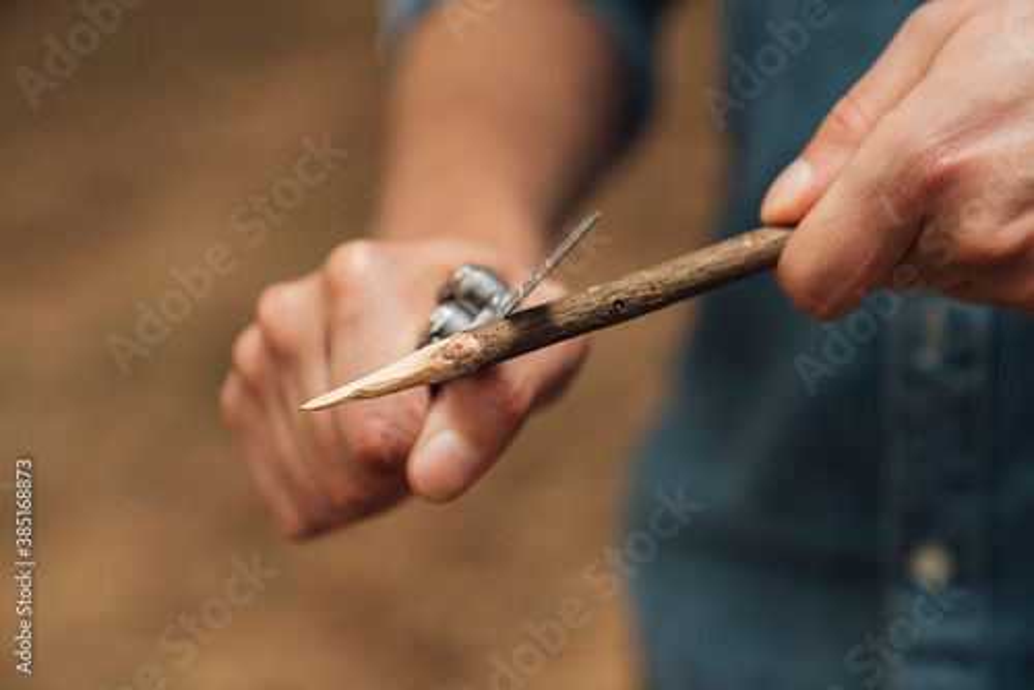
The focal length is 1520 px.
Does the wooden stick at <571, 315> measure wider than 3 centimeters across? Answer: No
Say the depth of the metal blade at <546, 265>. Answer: The depth is 60.4 centimeters.
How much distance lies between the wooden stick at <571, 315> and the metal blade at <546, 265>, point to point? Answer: 2.2 centimeters or so.
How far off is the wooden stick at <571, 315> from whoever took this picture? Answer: Somewhere near 60.8 centimeters.
